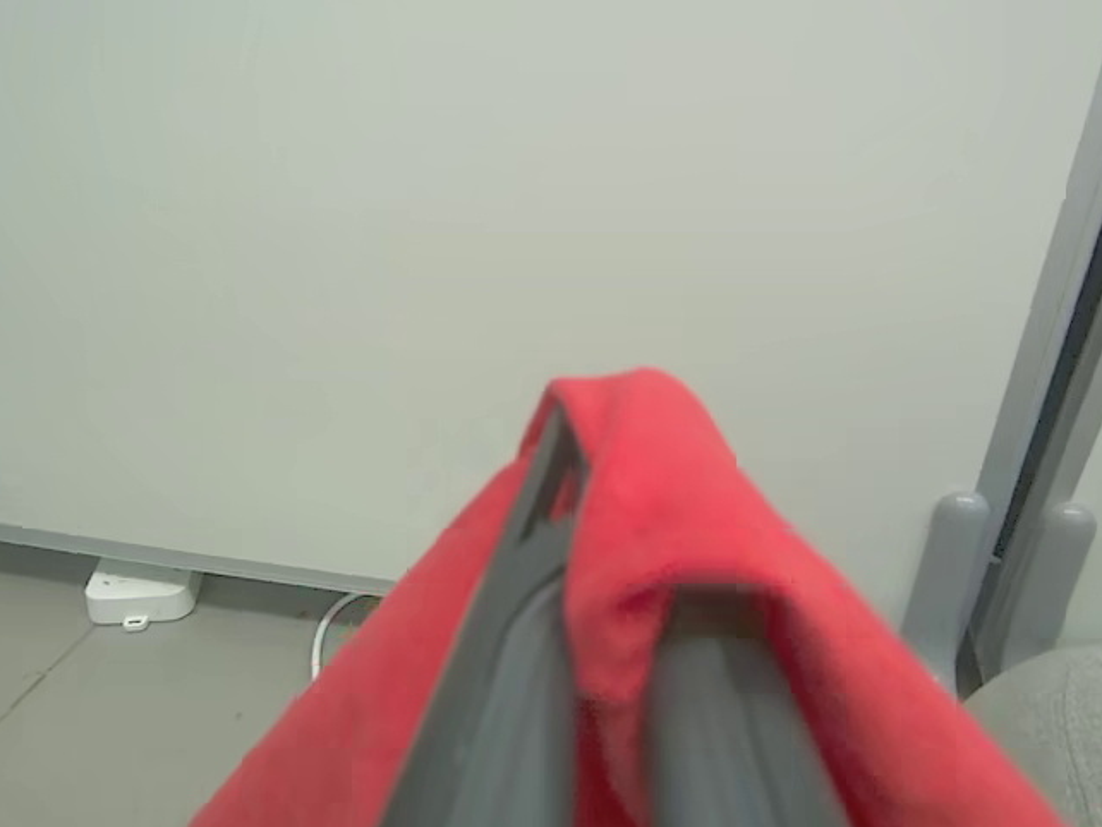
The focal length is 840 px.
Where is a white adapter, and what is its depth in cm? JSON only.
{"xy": [141, 594], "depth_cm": 78.0}
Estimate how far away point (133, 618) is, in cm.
78.0
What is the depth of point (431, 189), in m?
0.584
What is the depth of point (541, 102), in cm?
55.0
